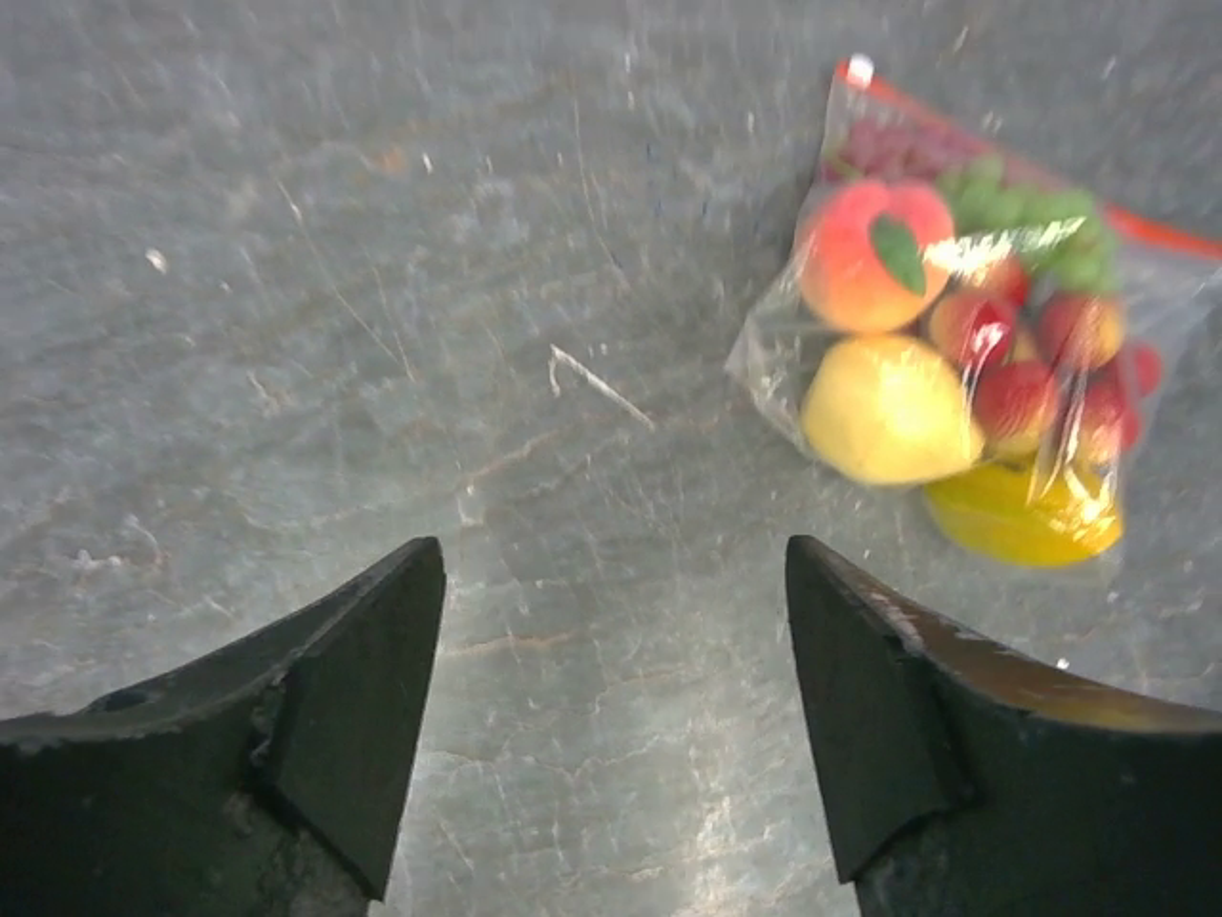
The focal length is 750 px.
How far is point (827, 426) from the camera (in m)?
0.37
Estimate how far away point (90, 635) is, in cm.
33.6
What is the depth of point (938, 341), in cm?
35.2
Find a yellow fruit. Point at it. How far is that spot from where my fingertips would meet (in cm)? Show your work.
Where the fingertips would meet: pixel (610, 554), depth ≈ 14.9 cm
Yellow fruit: pixel (884, 409), depth ≈ 35.0 cm
Ahead = object depth − fingertip depth = 35.0 − 14.9 = 20.1 cm
Right of the fingertips ≈ 12.6 cm
Down from the fingertips ≈ -4.2 cm
Distance = √(ahead² + right² + down²) = √(20.1² + 12.6² + (-4.2)²) = 24.1 cm
